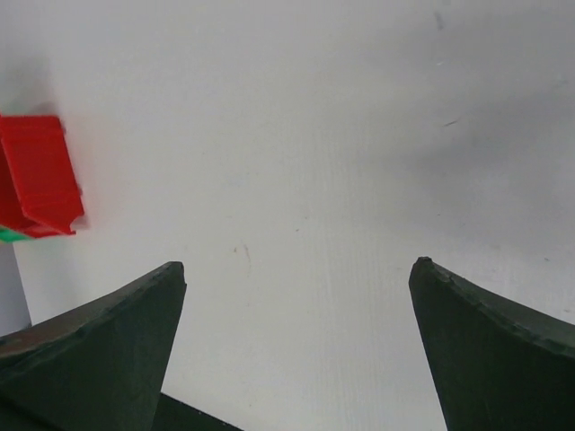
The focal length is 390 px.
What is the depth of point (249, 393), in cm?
45.1
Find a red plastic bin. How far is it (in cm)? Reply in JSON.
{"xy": [31, 134], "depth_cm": 51.2}
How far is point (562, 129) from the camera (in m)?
0.235
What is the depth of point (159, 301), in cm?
11.9
